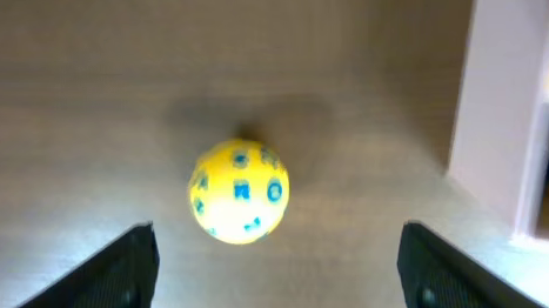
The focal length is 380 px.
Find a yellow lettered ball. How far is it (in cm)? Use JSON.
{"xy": [239, 185], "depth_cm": 23.0}
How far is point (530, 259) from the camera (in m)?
0.27
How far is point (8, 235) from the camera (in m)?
0.33
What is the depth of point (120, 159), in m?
0.30
